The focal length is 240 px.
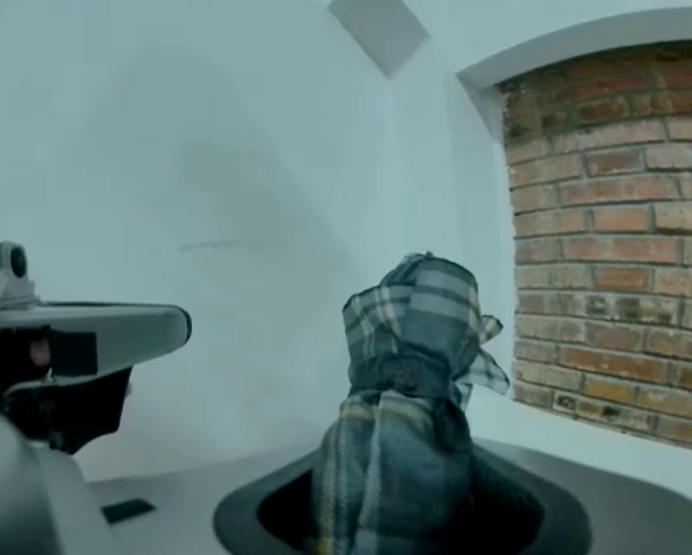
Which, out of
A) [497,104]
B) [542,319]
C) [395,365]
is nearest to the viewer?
[395,365]

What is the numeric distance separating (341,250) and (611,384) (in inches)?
24.78

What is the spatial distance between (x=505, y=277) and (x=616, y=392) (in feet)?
1.195

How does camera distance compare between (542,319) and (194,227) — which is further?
(542,319)

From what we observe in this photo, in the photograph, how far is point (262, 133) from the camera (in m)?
0.386

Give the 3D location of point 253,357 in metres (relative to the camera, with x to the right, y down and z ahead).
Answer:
(-0.150, 0.121, 0.363)

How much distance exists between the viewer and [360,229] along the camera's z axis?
1.564 feet

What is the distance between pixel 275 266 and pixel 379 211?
0.797 ft

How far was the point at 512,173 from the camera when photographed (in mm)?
472

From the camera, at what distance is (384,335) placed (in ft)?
0.333

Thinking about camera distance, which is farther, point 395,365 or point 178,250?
point 178,250

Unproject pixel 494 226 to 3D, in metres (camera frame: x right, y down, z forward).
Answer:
(0.318, -0.123, 0.462)

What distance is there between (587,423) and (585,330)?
0.747ft

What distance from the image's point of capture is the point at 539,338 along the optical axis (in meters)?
0.426

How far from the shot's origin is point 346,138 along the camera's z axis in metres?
0.466

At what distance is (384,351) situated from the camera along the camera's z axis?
0.318 feet

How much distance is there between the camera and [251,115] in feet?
1.233

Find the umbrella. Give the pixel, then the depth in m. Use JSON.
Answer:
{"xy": [406, 407], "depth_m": 0.073}
